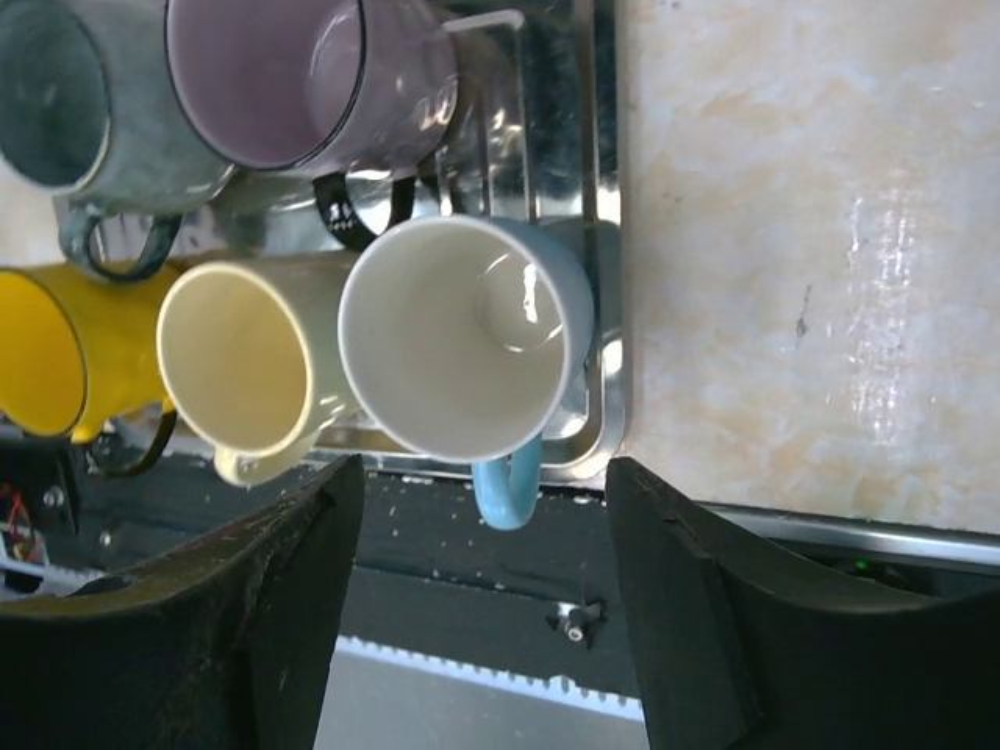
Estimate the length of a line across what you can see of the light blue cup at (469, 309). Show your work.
Real size ≈ 8.3 cm
Edge pixels: (420, 454), (501, 219)
Apparent size = √((501 − 420)² + (454 − 219)²) = 249 px
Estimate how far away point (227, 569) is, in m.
0.08
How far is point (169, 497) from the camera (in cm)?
41.2
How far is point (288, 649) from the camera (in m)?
0.09
